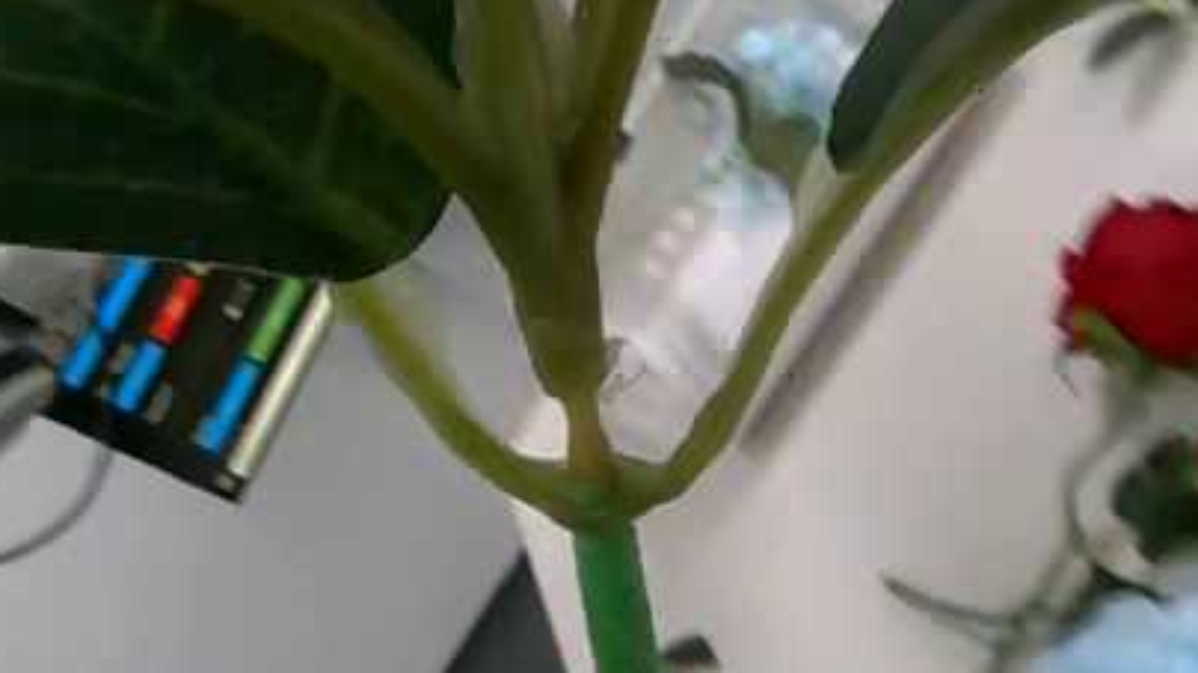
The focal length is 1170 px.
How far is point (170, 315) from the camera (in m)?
1.826
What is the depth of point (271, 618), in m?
2.632
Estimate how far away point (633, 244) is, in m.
0.966
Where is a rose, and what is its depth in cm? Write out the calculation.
Pixel: (1166, 286)
Opposite edges: (1156, 361), (1173, 202)
Size in the image = √((1173 - 1156)² + (361 - 202)²) = 160 px
Physical size ≈ 6.6 cm
Depth = focal length × physical size / size in the image = 1170 × 6.6 / 160 = 48.3 cm
